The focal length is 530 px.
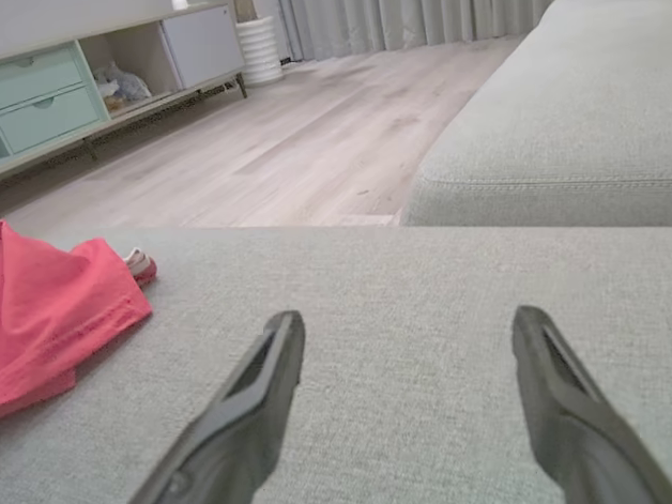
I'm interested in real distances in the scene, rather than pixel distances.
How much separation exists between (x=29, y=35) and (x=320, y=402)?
8.914 ft

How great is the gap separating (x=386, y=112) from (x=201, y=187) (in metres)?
0.834

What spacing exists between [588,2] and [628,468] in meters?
1.651

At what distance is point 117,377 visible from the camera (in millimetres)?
277

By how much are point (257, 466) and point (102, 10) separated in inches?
121.11

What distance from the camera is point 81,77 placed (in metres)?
2.234

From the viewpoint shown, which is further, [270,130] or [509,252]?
[270,130]

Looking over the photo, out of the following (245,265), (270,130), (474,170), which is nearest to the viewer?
(245,265)

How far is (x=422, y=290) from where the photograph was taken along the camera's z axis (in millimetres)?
284

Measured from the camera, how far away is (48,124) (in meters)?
2.130

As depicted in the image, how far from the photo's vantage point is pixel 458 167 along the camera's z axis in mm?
555

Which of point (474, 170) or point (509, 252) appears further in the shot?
point (474, 170)

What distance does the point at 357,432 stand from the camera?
0.199 metres

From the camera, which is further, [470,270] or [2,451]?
[470,270]

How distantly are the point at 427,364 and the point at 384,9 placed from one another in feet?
12.232

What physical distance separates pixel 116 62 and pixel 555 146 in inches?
106.52

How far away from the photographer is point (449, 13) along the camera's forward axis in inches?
133.43

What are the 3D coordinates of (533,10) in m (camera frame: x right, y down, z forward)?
(1.200, -1.474, 3.162)

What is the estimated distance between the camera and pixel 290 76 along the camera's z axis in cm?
344.6

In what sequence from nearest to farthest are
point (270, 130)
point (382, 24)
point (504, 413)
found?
point (504, 413), point (270, 130), point (382, 24)

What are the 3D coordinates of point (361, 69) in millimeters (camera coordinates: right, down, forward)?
(159, -1099, 3250)

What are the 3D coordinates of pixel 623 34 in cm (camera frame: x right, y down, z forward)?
(47.5, -36.2, 83.9)

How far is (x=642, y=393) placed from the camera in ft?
0.589
